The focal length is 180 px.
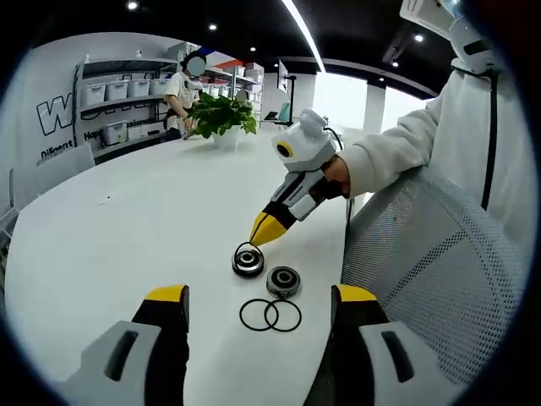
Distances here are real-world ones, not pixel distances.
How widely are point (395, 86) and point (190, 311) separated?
5.955m

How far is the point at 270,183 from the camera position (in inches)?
19.92

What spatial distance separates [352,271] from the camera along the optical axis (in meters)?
0.275

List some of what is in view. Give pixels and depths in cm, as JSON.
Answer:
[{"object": "green plant", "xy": [219, 114], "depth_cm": 75.7}]

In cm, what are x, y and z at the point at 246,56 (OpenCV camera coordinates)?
(-56.7, -408.3, 356.6)

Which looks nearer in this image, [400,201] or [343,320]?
[343,320]

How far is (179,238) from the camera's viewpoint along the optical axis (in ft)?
0.920

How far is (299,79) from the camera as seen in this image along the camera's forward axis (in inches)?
175.91

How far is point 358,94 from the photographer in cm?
385.8

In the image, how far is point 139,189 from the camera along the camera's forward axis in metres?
0.425

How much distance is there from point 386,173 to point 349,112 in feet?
17.164

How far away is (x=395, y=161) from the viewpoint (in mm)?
228

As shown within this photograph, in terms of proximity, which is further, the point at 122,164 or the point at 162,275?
the point at 122,164

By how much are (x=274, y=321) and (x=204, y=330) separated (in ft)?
0.262

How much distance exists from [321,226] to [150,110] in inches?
125.15

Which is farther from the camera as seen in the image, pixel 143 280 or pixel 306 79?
pixel 306 79

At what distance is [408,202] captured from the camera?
0.220 m

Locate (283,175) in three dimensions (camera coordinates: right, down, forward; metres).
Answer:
(0.053, -0.101, 0.578)
